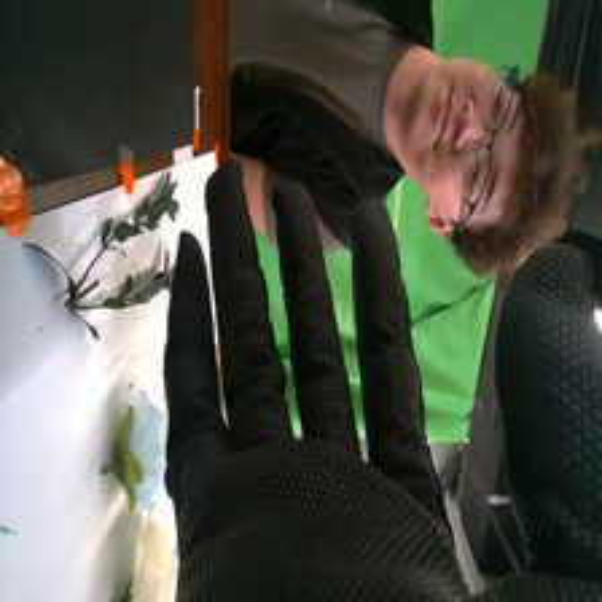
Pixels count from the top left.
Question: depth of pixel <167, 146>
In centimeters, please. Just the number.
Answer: 27.0

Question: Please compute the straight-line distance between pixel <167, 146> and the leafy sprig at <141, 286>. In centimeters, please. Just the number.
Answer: 7.8

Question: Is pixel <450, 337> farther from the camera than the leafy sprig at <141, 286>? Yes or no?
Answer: yes

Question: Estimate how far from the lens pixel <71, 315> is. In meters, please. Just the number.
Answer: 0.169

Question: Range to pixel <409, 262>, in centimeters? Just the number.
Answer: 141.1

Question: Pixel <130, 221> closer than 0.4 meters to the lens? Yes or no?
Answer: yes

